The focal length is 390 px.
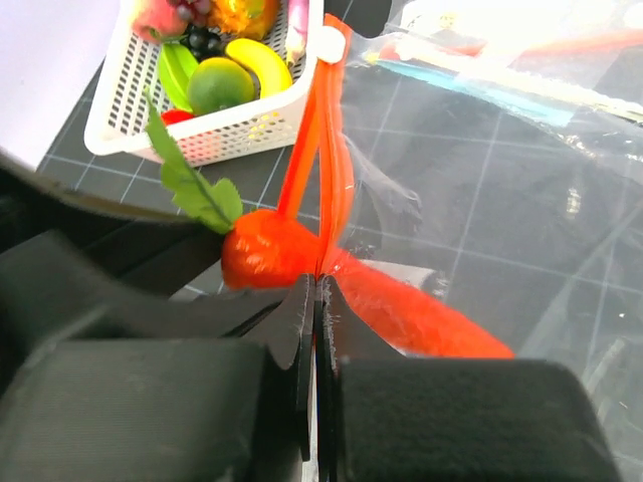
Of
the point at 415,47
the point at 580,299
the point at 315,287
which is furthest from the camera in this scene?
the point at 415,47

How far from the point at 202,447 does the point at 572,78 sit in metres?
0.416

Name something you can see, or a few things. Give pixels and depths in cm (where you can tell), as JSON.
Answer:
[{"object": "zipper", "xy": [327, 151]}, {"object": "banana", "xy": [256, 60], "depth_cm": 45.1}]

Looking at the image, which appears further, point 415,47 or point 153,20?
point 153,20

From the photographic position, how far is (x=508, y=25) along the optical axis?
381mm

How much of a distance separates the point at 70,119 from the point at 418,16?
1.812ft

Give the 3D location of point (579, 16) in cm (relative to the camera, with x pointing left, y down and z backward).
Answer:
(-23.6, -20.7, -36.0)

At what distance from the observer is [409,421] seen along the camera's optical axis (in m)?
0.031

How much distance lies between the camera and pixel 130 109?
0.463 metres

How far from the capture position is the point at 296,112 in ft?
1.179

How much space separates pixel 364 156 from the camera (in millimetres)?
397

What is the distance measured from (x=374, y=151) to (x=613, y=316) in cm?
24.2

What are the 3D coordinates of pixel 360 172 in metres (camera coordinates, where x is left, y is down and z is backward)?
(-0.037, -0.068, -0.392)

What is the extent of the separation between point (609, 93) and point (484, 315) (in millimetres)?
216

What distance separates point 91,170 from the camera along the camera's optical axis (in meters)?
0.556

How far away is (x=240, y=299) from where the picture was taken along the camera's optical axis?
12.3 cm

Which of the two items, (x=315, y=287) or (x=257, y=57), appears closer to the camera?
(x=315, y=287)

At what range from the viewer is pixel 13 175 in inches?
3.78
